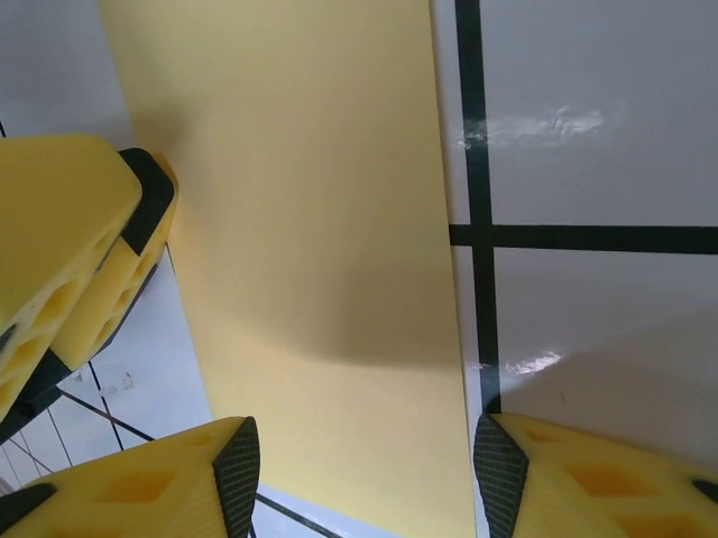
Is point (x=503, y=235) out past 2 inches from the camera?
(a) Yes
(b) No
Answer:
a
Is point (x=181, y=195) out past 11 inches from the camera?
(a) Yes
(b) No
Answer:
b
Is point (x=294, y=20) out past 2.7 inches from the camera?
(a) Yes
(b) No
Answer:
a
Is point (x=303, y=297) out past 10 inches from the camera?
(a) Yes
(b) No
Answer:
b
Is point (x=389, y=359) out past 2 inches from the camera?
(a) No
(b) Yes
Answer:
b
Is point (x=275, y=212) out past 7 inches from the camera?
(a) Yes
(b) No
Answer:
b
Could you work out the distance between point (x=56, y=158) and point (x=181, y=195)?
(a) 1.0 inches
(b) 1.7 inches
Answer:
b
